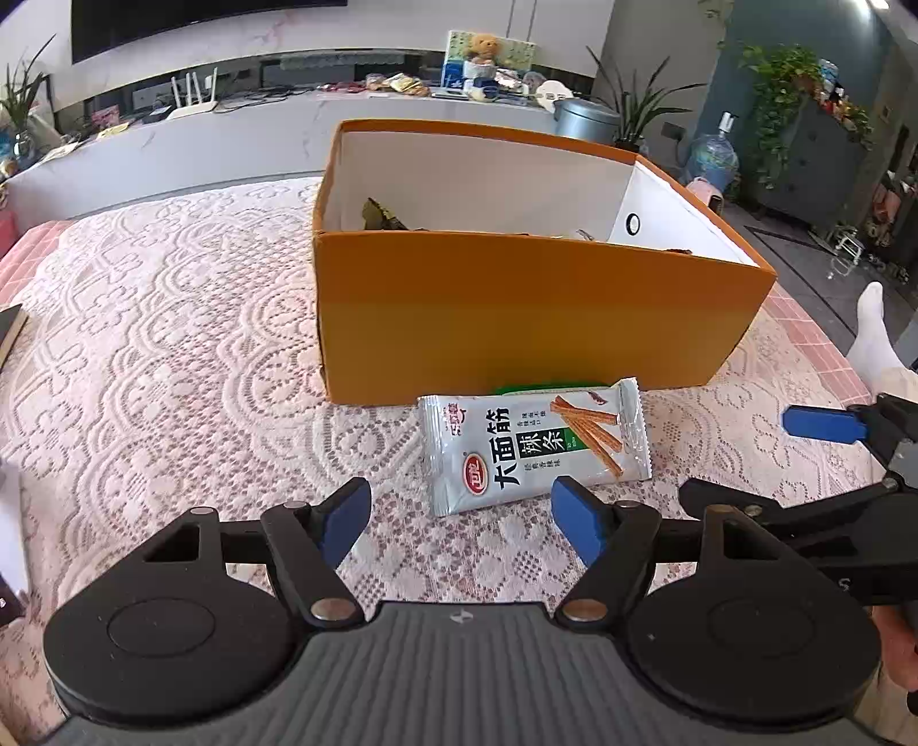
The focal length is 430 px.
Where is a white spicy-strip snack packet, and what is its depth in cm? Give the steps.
Pixel: (489, 449)
Edges: (527, 393), (543, 494)
Size in the image = √((543 − 527)² + (494 − 393)²) = 102 px
Physical size ≈ 5.6 cm
Depth = focal length × physical size / size in the image = 430 × 5.6 / 102 = 23.6 cm
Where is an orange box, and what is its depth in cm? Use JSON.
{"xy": [466, 304], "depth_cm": 20.6}
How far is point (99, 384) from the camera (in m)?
0.228
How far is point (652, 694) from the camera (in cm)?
4.2
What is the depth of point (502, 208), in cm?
38.5
